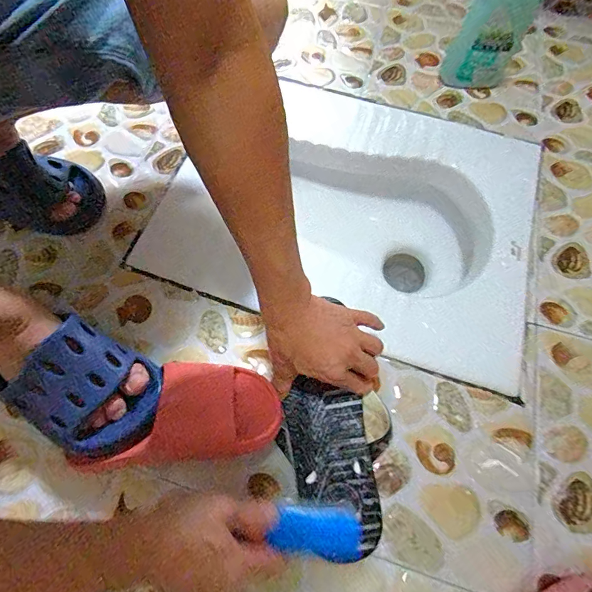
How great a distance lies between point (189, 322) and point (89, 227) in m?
0.21

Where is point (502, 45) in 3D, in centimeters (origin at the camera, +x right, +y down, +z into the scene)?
(32.7, -40.3, 62.0)

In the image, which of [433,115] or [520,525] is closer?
[520,525]

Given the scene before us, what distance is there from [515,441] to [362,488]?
18.8 centimetres

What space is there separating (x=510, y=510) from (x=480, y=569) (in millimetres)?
66

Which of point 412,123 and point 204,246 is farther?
point 412,123

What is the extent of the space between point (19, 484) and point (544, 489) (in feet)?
1.86

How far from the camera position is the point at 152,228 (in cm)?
56.7

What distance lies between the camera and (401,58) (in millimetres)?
715

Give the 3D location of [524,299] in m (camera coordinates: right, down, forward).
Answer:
(0.301, 0.000, 0.551)

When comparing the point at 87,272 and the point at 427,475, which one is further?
the point at 87,272

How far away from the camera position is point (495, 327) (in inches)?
21.33

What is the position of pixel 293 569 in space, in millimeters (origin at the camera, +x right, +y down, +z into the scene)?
(-4, 264, 423)

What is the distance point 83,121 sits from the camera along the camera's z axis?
62.2 cm

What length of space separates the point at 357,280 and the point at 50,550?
22.22 inches

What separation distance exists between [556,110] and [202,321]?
695 mm

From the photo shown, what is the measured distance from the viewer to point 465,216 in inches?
25.96

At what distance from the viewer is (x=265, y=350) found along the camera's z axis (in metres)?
0.51

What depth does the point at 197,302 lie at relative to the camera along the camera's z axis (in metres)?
0.52

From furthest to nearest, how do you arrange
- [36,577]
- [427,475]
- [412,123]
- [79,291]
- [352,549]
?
[412,123], [79,291], [427,475], [352,549], [36,577]

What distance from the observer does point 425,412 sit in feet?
1.62

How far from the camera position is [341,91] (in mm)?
677

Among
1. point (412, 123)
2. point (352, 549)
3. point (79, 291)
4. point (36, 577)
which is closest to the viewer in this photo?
point (36, 577)
